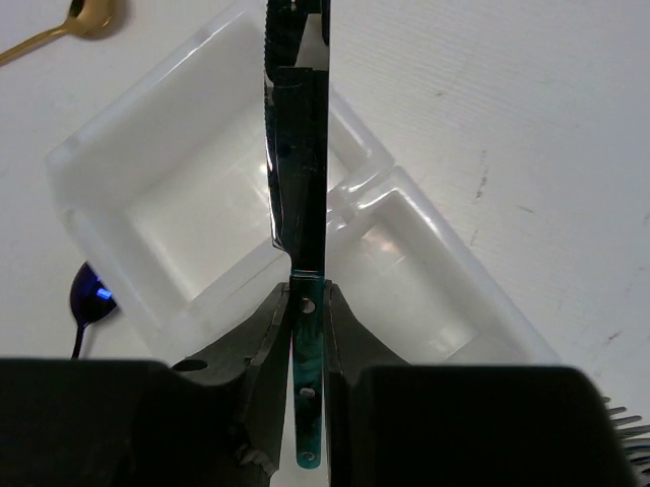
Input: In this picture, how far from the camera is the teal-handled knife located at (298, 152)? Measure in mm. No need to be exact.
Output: around 111mm
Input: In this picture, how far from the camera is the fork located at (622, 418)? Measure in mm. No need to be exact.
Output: around 248mm
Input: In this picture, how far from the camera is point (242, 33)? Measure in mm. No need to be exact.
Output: around 207mm
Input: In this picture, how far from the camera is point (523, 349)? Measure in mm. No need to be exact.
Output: around 183mm
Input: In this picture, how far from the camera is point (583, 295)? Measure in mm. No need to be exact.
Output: around 255mm
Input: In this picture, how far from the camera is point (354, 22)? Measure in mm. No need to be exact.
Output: around 278mm
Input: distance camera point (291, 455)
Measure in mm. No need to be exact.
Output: around 262mm
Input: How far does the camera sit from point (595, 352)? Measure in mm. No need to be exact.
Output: around 252mm
